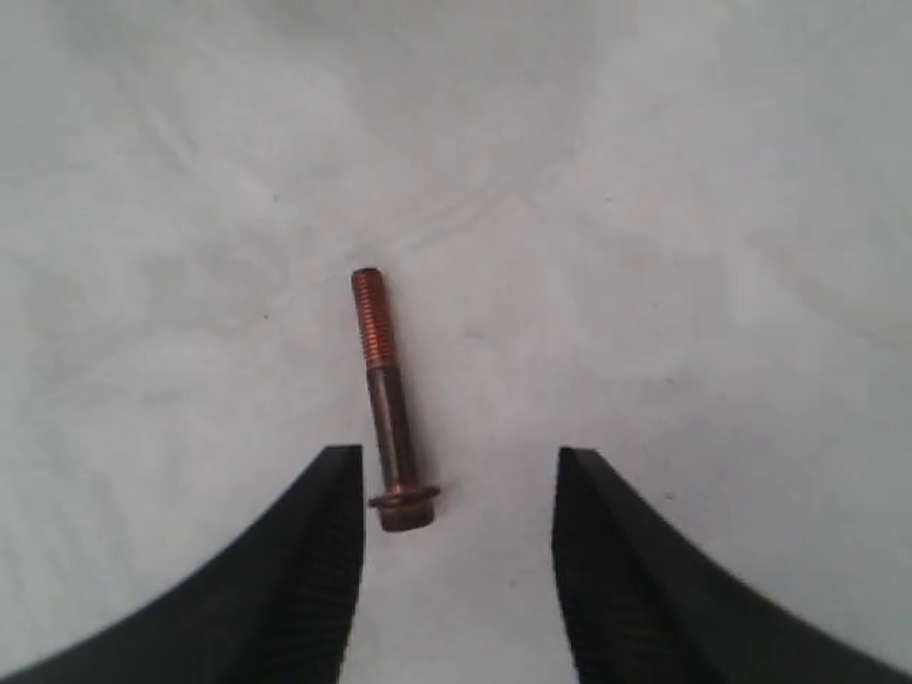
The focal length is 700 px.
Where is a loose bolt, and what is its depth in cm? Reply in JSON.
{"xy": [388, 398], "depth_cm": 18.9}
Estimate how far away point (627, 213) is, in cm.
20.2
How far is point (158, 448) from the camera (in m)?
0.196
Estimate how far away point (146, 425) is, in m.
0.196
